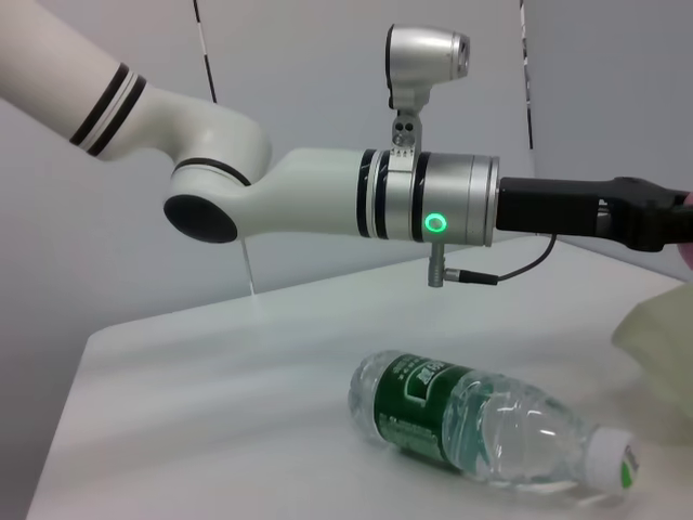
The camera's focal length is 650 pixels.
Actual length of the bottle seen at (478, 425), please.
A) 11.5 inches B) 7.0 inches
B
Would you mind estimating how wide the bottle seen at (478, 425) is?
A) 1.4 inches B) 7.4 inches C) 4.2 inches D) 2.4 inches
D
